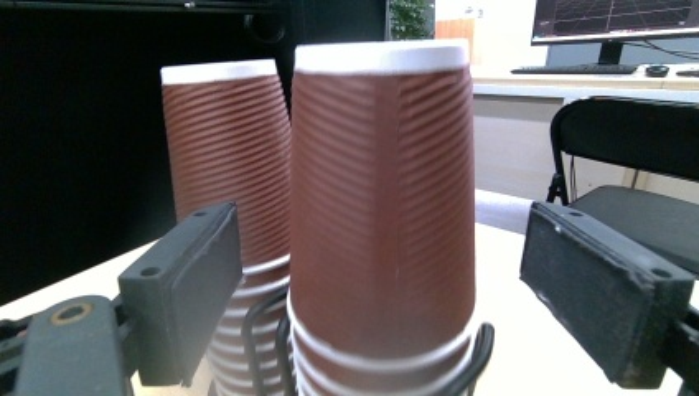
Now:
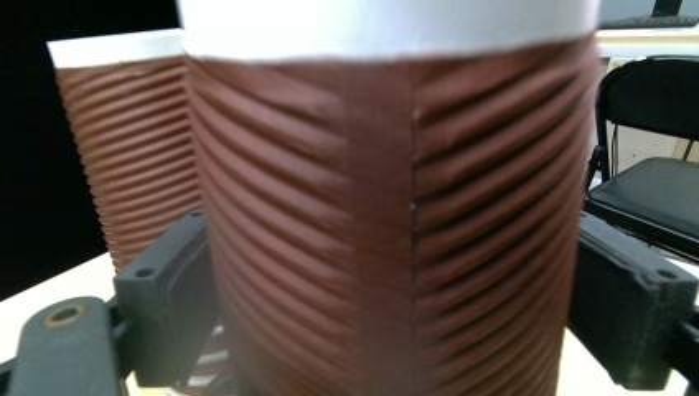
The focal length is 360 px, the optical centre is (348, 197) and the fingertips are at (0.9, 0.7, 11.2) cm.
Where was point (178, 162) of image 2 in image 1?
[238, 153]
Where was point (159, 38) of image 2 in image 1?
[239, 66]
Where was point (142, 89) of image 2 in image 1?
[220, 97]
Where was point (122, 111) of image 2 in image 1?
[206, 110]
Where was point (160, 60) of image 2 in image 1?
[238, 80]
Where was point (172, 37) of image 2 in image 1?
[247, 65]
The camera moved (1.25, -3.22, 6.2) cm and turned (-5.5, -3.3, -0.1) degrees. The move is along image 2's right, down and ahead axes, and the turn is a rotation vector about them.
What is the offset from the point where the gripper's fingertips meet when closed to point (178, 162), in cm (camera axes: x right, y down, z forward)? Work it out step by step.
Same point in image 1: (238, 153)
Lens distortion: small
With the camera's turn undone = (238, 153) rotated by (5.5, 3.3, 0.1) degrees = (259, 118)
Shift in x = 259 - 178 = 81 px
Pixels from centre = 259 - 348 = -89 px
Depth = (focal length * move right - pixels from centre * move ahead) / shift = (360 * 1.25 - (-89) * 6.2) / 81 = (450 - (-551.8)) / 81 = 1001.8 / 81 = 12.4 cm
Right of the camera = (x - centre x) * depth / focal length = (178 - 348) * 12.4 / 360 = -5.9 cm
Down from the camera = (y - centre y) * depth / focal length = (162 - 197) * 12.4 / 360 = -1.2 cm
Offset = (right, down, depth) - fingertips = (-5.9, -1.2, 12.4) - (0.9, 0.7, 11.2) = (-6.8, -1.9, 1.2) cm
Between the fingers? no
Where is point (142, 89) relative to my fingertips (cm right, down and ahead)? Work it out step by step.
Same point in image 1: (220, 97)
Lens distortion: small
With the camera's turn undone = (220, 97) rotated by (5.5, 3.3, 0.1) degrees = (239, 61)
Shift in x = 239 - 142 = 97 px
Pixels from centre = 239 - 348 = -109 px
Depth = (focal length * move right - pixels from centre * move ahead) / shift = (360 * 1.25 - (-109) * 6.2) / 97 = (450 - (-675.8)) / 97 = 1125.8 / 97 = 11.6 cm
Right of the camera = (x - centre x) * depth / focal length = (142 - 348) * 11.6 / 360 = -6.6 cm
Down from the camera = (y - centre y) * depth / focal length = (89 - 197) * 11.6 / 360 = -3.5 cm
Offset = (right, down, depth) - fingertips = (-6.6, -3.5, 11.6) - (0.9, 0.7, 11.2) = (-7.5, -4.2, 0.4) cm
Between the fingers? no
